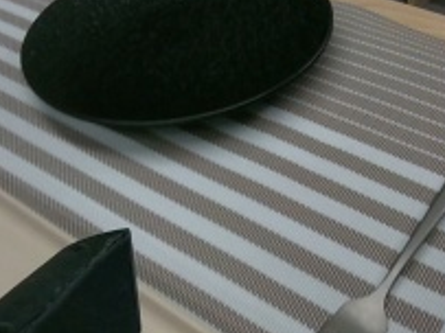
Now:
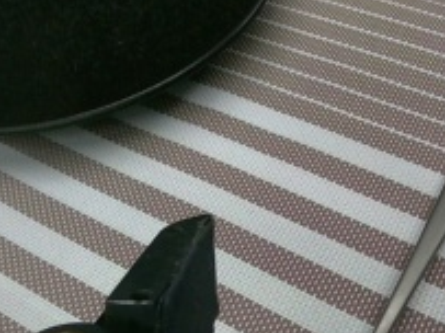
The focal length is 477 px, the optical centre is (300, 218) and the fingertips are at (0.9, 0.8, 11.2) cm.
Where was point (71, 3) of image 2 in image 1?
[176, 44]
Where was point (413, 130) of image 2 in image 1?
[424, 146]
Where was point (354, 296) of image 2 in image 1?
[374, 249]
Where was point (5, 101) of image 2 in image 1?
[133, 107]
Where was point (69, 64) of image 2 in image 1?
[176, 86]
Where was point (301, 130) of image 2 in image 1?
[343, 141]
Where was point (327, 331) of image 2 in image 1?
[357, 270]
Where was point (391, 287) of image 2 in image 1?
[402, 245]
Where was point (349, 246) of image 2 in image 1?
[373, 217]
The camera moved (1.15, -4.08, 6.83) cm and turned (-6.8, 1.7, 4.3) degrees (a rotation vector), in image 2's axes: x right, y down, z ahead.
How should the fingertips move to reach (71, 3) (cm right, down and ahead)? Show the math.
In image 1: (176, 44)
Lens distortion: small
Without the rotation = (176, 44) rotated by (6.8, -1.7, -4.3) degrees = (138, -14)
Disparity in x = 138 - 71 = 67 px
Pixels from centre = 138 - 300 = -162 px
Depth = (focal length · move right - pixels from centre · move ahead) / disparity = (477 · 1.15 - (-162) · 6.83) / 67 = (548.55 - (-1106.46)) / 67 = 1655.01 / 67 = 24.7 cm
Right of the camera ≈ -12.0 cm
Down from the camera ≈ -11.3 cm
From the fingertips = (right, down, depth) - fingertips = (-12.0, -11.3, 24.7) - (0.9, 0.8, 11.2) = (-12.9, -12.1, 13.5) cm
Is that point where the fingertips would close? no
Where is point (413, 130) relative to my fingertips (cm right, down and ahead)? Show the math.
In image 1: (424, 146)
Lens distortion: small
Without the rotation = (424, 146) rotated by (6.8, -1.7, -4.3) degrees = (404, 79)
Disparity in y = 79 - 130 = -51 px
Pixels from centre = 79 - 218 = -139 px
Depth = (focal length · move down - pixels from centre · move ahead) / disparity = (477 · (-4.08) - (-139) · 6.83) / (-51) = (-1946.16 - (-949.37)) / (-51) = -996.79 / (-51) = 19.5 cm
Right of the camera = (x - centre x) · depth / focal length = (413 - 300) · 19.5 / 477 = 4.6 cm
Down from the camera = (y - centre y) · depth / focal length = (130 - 218) · 19.5 / 477 = -3.6 cm
From the fingertips = (right, down, depth) - fingertips = (4.6, -3.6, 19.5) - (0.9, 0.8, 11.2) = (3.7, -4.4, 8.3) cm
Is that point where the fingertips would close? no
